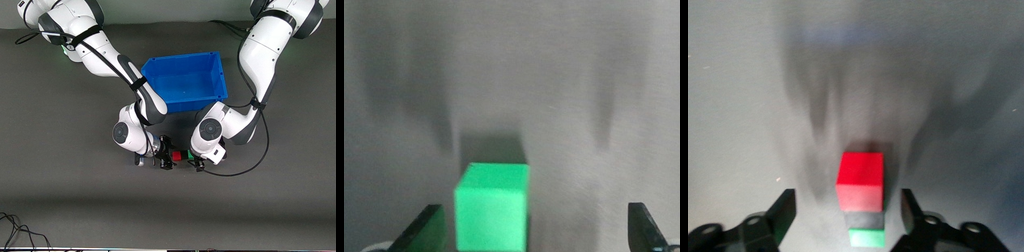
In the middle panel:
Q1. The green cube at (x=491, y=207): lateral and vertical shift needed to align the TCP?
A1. Correction is 0.8 in to the left and 0.6 in up.

